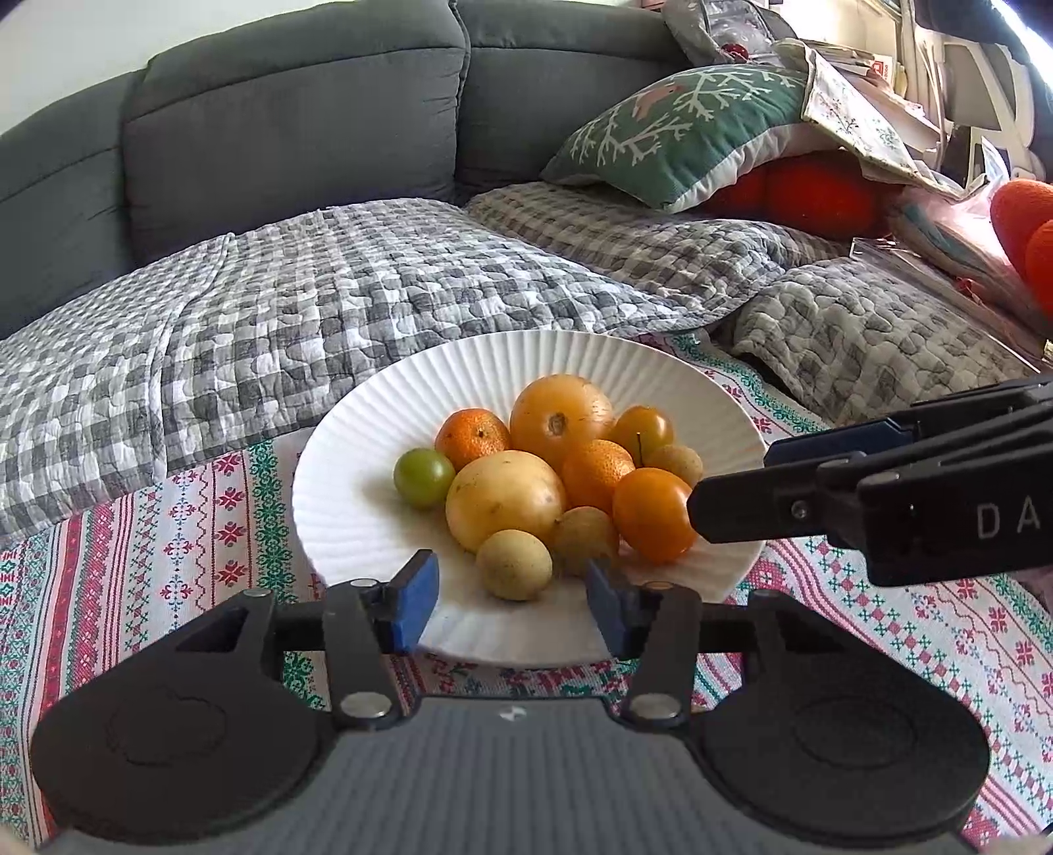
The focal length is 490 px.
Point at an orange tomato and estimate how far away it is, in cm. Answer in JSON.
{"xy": [652, 521], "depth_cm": 16.5}
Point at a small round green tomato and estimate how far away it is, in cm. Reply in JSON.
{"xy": [426, 473], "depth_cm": 20.9}
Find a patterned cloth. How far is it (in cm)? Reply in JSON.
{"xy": [137, 547], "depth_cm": 21.3}
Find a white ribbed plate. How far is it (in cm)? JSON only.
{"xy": [356, 529], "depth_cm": 19.4}
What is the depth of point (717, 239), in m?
0.369
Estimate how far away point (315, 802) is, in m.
0.040
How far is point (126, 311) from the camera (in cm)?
36.9
